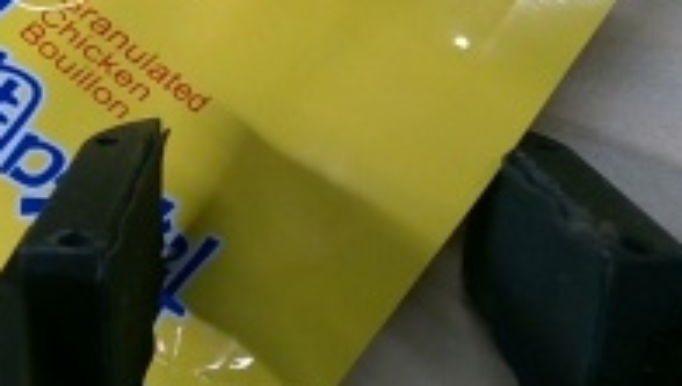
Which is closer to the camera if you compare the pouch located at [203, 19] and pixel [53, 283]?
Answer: Pixel [53, 283].
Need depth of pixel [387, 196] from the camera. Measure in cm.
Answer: 10.0 cm.
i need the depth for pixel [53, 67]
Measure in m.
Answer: 0.114 m.
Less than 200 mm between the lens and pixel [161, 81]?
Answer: Yes.
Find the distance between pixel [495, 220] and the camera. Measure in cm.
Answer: 8.8 cm.
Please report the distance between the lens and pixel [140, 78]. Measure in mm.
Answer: 115 mm.
